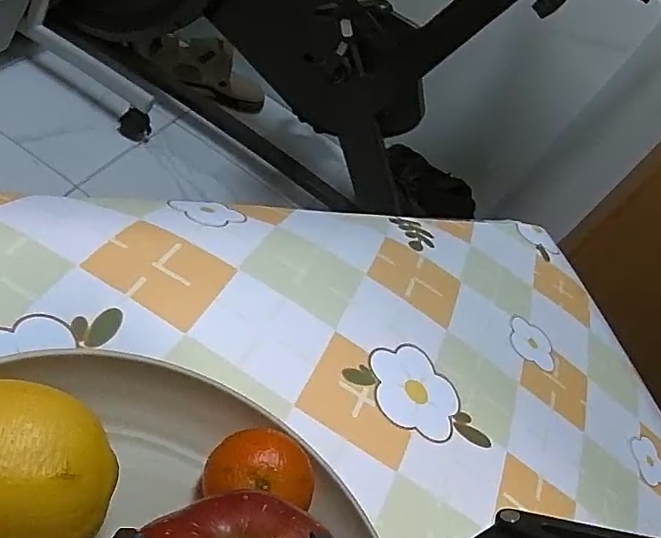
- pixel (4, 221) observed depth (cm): 28
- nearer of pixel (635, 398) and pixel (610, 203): pixel (635, 398)
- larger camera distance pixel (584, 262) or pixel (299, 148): pixel (299, 148)
